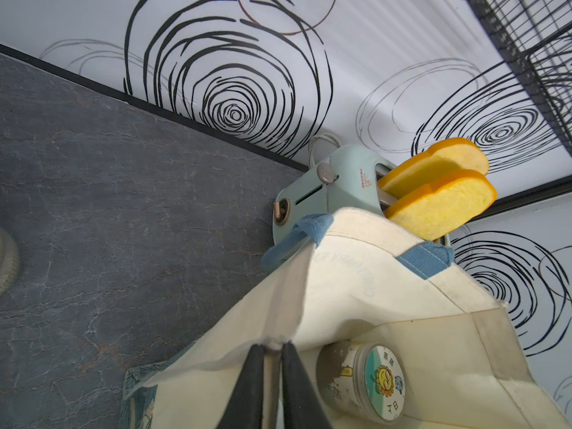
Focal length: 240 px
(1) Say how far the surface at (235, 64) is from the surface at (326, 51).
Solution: 12.6 cm
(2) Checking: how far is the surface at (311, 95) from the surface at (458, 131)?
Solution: 30.0 cm
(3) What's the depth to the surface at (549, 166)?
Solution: 58.8 cm
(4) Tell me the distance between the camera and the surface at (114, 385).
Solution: 22.1 cm
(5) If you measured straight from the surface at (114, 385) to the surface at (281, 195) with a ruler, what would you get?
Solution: 28.7 cm
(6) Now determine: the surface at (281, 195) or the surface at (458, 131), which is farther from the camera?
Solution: the surface at (458, 131)
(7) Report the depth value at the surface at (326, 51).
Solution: 33.2 cm
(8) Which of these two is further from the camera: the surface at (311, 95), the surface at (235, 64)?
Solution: the surface at (311, 95)
